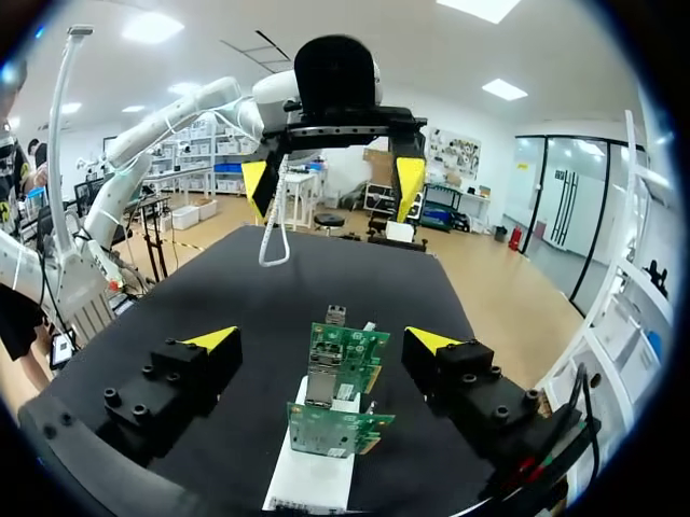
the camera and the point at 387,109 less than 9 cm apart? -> No
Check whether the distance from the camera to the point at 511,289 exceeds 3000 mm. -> No
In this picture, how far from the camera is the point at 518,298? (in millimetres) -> 1782 mm
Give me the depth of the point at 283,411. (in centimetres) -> 22.4 cm
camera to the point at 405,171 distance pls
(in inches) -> 5.0 in
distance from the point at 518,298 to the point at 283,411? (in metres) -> 2.602 m
